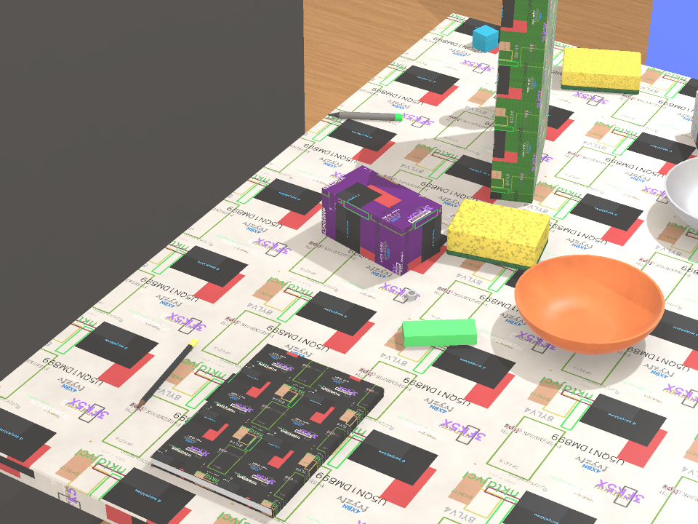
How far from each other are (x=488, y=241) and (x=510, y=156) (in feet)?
0.497

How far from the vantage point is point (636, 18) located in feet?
14.005

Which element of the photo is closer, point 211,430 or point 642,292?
point 211,430

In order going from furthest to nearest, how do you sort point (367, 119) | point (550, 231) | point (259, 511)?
point (367, 119), point (550, 231), point (259, 511)

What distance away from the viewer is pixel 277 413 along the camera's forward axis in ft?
6.009

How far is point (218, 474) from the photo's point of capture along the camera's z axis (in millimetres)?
1751

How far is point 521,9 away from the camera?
6.700ft

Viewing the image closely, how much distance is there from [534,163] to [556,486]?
21.56 inches

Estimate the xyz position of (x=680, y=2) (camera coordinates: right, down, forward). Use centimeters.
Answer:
(66.2, -51.7, 331.9)

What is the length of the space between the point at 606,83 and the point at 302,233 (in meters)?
0.572

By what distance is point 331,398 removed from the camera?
6.077ft

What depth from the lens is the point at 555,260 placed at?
6.606ft

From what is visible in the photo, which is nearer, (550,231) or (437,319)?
(437,319)

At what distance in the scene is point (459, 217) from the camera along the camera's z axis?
2.098 meters

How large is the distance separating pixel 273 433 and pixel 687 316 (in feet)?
1.770

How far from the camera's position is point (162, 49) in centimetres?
249.5

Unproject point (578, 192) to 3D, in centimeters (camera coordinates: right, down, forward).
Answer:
(30.6, -9.3, 222.2)
